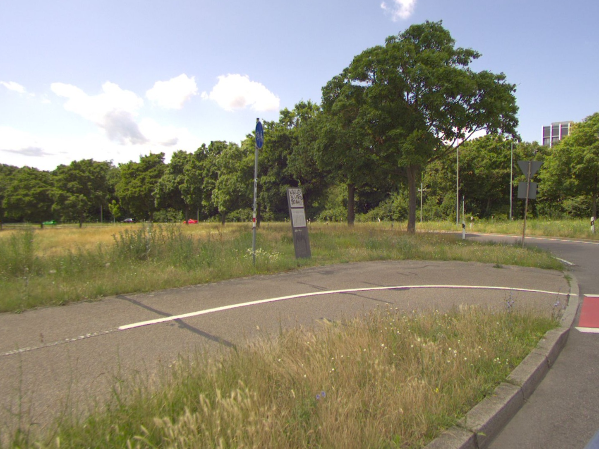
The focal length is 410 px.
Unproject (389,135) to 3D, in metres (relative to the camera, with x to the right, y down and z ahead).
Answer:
(3.94, -3.76, 17.88)

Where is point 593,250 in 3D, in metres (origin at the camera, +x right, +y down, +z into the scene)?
(12.39, 1.06, 17.49)

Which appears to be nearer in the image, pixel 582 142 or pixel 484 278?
pixel 484 278

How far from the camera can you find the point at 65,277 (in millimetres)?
7247

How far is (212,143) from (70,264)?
58.7m

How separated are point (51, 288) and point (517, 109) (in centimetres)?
2098

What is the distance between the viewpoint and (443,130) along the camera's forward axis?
2292 cm

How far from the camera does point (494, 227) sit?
33.4 meters

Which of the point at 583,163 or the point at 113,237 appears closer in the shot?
the point at 113,237

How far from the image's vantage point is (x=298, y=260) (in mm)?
10299

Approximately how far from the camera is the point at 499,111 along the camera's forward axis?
65.9ft

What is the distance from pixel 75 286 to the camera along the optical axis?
6.42 m

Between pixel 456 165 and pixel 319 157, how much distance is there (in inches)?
1042

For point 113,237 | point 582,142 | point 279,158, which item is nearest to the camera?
point 113,237

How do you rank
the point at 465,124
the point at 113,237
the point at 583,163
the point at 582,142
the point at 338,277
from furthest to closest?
the point at 582,142 > the point at 583,163 > the point at 465,124 > the point at 113,237 > the point at 338,277

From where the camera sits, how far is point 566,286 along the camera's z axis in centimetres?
883

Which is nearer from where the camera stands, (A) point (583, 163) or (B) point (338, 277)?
(B) point (338, 277)

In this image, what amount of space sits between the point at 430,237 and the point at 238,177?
1068 inches

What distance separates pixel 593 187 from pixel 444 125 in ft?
121

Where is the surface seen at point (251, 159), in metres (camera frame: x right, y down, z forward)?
(-4.81, -6.22, 40.68)

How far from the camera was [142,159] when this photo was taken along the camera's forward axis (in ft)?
254

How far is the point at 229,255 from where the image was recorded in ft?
29.9

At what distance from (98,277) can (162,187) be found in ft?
214
